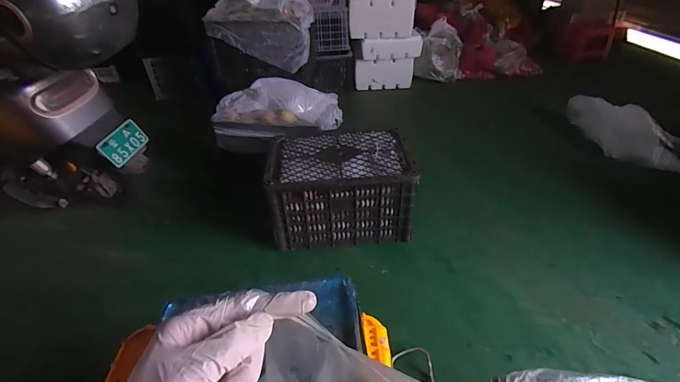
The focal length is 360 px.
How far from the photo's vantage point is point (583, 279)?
113.5 centimetres

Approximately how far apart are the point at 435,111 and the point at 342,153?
163.5cm

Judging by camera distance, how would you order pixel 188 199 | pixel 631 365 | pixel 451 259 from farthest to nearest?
pixel 188 199 → pixel 451 259 → pixel 631 365

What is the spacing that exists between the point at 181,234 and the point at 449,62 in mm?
2093

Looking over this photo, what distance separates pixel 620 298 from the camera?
108.5 centimetres

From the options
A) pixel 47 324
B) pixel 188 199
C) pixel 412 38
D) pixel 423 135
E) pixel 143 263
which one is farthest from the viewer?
pixel 423 135

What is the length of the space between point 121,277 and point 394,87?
6.426 ft

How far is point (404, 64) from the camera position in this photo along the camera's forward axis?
7.961 feet

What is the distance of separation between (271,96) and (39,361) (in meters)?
1.324

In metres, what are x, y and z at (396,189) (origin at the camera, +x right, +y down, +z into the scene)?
(0.183, -0.006, 1.153)

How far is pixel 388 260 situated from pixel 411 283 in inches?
4.73

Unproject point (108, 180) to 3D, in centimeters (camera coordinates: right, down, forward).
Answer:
(-86.3, -3.8, 134.0)

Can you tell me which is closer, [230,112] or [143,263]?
[230,112]

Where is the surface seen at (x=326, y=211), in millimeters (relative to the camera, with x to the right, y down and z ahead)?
(-46, 68, 1202)

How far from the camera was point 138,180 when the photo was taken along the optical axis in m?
1.521

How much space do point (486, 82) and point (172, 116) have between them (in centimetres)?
212.6

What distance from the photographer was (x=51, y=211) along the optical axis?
1453mm

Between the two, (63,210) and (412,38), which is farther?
(412,38)

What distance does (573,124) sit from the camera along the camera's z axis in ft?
6.609

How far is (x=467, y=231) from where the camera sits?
1.258 m

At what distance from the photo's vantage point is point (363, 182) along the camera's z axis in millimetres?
1145

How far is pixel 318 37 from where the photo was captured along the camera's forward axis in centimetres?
220.9

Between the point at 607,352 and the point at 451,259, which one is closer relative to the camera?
the point at 607,352
